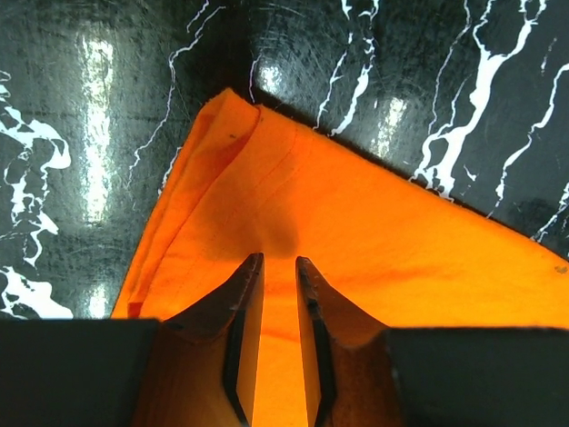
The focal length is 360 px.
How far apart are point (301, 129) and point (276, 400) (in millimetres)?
181

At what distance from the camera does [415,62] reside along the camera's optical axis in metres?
0.128

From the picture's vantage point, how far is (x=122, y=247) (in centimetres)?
14.3

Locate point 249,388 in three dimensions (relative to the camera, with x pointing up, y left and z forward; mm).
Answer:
(-50, 10, 100)

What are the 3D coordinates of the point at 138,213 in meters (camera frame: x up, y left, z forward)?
(0.000, 0.056, 0.137)

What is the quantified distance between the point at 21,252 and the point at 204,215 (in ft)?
0.236

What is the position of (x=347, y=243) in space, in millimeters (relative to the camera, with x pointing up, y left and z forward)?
(-14, -28, 159)

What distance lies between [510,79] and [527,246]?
9.5 cm

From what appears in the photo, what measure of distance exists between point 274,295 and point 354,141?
8.1 centimetres

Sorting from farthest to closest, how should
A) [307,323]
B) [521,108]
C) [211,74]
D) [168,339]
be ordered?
[521,108]
[211,74]
[307,323]
[168,339]

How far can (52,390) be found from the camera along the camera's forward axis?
29 millimetres

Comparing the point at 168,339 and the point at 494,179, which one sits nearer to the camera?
the point at 168,339

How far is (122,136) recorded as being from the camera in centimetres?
12.0

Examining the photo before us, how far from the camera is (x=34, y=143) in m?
0.115

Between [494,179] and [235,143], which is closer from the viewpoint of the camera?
[235,143]

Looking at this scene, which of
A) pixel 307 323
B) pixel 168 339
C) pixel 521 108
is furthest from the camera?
pixel 521 108

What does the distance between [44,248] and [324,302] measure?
113 millimetres

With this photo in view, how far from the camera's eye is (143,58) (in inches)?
4.30

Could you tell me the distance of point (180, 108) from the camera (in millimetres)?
119

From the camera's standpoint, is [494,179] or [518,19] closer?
[518,19]

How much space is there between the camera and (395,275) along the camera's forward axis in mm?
176

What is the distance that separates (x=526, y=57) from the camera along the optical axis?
137mm

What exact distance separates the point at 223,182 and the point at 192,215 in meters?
0.019
